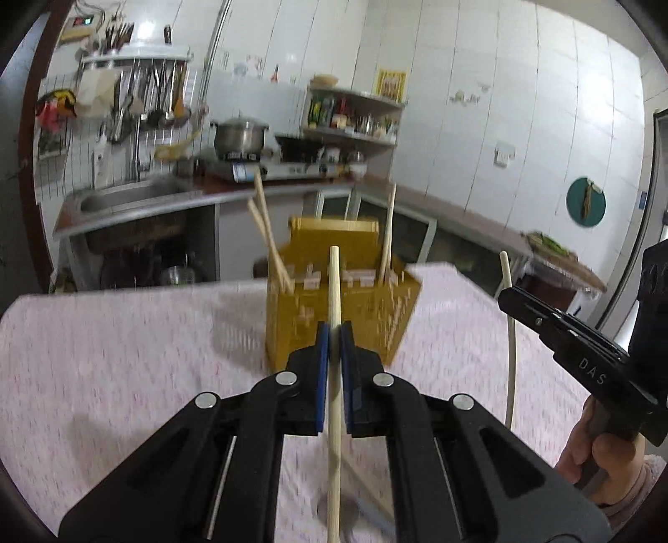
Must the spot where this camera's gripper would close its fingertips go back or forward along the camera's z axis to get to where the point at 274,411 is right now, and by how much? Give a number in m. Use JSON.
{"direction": "back", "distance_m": 0.068}

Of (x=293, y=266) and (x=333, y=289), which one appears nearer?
(x=333, y=289)

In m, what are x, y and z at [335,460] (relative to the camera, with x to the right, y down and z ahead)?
(0.001, 0.085, 0.090)

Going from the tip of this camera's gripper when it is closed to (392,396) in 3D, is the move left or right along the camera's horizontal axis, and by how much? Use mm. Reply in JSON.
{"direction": "right", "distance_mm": 18}

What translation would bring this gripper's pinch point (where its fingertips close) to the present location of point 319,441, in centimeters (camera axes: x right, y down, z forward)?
(-1.4, 13.6, 7.9)

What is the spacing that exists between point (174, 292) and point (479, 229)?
134.5 cm

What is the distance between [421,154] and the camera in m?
1.743

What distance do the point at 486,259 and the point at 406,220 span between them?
0.496 m

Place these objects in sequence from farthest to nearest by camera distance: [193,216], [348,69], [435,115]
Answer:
[348,69], [435,115], [193,216]

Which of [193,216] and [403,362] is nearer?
[403,362]

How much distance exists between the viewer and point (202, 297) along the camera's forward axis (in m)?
0.361

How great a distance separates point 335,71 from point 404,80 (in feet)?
1.824

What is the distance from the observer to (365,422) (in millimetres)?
64

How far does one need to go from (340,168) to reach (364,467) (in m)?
1.709

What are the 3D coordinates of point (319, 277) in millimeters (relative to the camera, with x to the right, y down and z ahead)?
(-17, 13, 303)

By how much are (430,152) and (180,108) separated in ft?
5.435

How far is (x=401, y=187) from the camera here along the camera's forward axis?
1.792 m

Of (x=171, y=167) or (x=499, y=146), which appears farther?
(x=499, y=146)

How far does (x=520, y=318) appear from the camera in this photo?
144mm

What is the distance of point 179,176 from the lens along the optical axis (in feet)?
3.501

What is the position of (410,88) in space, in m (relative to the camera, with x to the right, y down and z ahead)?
(0.598, -1.383, 1.595)

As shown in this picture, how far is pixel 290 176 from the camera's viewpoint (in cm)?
117.5

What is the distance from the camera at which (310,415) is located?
0.209 feet

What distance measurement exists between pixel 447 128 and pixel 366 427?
1.997 metres

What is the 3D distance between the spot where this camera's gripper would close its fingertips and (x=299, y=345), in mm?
124

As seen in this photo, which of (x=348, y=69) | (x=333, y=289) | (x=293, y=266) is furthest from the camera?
(x=348, y=69)

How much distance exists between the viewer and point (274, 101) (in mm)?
1425
